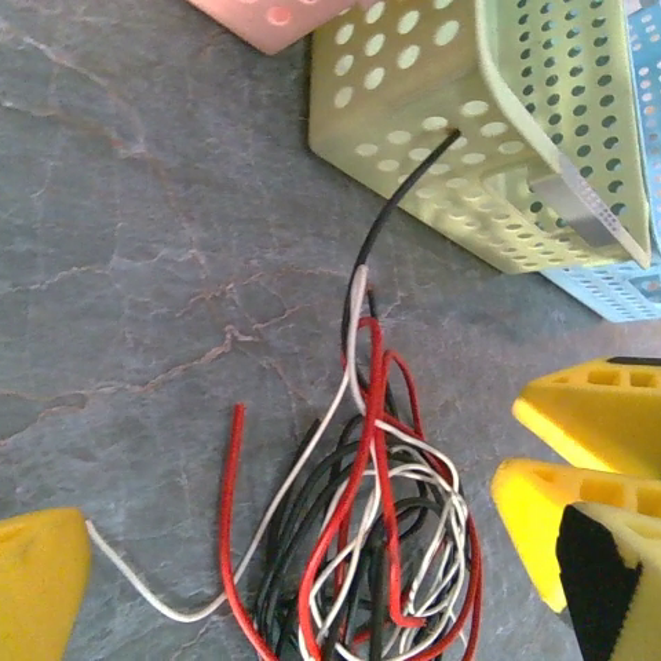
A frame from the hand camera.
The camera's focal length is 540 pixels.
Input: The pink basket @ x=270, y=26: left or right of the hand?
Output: left
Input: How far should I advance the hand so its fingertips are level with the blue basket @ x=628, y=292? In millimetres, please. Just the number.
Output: 314
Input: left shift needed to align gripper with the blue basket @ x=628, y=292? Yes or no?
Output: No.
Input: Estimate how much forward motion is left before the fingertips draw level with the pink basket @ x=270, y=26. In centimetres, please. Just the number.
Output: 15.9
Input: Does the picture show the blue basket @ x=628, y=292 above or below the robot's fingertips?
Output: Above.
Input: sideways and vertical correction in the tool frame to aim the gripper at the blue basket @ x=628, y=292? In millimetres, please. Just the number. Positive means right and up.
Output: 232, -79
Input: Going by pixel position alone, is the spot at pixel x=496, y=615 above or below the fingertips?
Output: Below.
